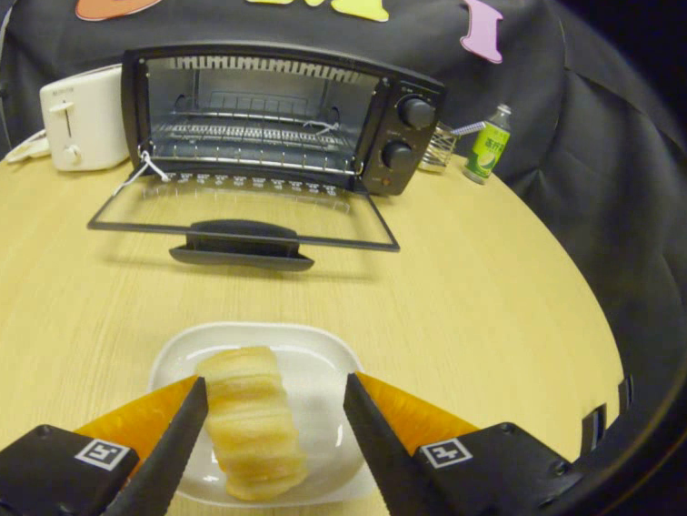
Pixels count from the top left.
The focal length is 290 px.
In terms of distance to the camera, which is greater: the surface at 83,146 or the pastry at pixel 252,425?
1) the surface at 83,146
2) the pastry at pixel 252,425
1)
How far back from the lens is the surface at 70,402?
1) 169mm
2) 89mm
2)
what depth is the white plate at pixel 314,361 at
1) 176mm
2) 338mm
1)
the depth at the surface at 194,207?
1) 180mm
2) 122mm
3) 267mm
3)
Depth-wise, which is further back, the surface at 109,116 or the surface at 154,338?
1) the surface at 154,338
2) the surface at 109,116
2)
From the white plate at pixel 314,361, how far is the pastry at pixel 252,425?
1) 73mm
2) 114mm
1)
